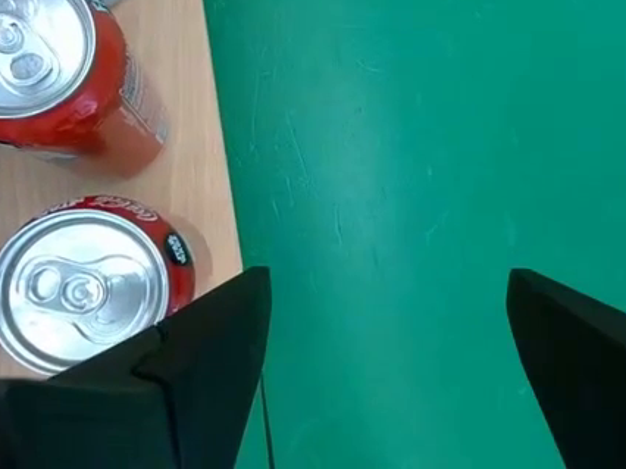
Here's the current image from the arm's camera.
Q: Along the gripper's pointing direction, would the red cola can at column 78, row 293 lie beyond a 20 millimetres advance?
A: yes
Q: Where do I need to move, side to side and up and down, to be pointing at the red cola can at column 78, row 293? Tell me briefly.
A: 93 millimetres to the left and 21 millimetres down should do it.
